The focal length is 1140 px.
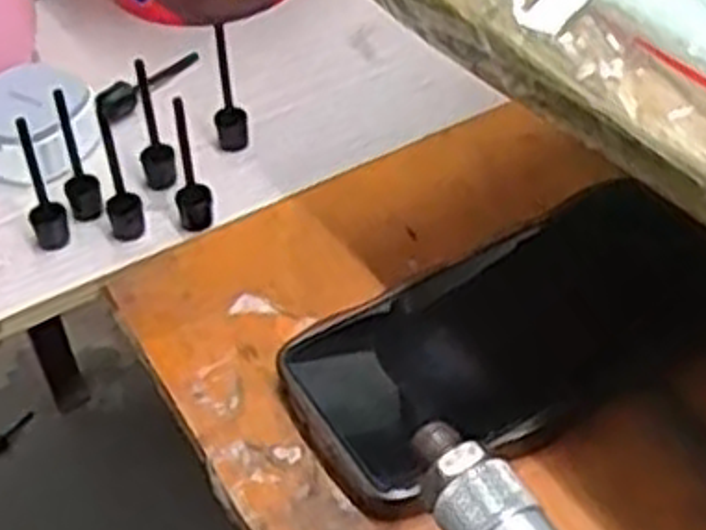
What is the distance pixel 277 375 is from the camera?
16.34 inches

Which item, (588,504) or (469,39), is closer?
(469,39)

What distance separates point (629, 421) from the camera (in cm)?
39.1

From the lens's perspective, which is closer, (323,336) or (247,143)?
(323,336)

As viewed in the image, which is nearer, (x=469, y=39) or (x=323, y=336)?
(x=469, y=39)

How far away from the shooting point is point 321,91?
0.547 meters

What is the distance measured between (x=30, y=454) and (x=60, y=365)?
13.2 centimetres

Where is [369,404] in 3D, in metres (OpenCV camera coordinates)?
(0.005, 0.045, 0.379)

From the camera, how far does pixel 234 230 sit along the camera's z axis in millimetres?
475

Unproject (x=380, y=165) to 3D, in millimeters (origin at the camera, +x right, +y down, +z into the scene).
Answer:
(12, -44, 501)

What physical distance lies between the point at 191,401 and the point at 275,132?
0.163 meters

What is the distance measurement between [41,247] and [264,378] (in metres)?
0.125

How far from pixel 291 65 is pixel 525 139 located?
0.427 feet

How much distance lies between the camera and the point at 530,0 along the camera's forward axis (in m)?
0.333

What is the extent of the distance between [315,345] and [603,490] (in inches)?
4.20

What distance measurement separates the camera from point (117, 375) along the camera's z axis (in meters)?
1.369

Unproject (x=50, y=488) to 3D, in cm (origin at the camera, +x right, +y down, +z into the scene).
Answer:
(-33.5, 24.5, 127.9)

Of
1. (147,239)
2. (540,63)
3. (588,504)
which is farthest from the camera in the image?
(147,239)

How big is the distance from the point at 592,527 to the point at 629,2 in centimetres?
16.5

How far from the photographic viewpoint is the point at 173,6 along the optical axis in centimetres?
57.8

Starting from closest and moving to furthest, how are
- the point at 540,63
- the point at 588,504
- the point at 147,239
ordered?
the point at 540,63
the point at 588,504
the point at 147,239

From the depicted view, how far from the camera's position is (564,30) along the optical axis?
0.324 metres

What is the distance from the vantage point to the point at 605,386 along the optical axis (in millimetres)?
394
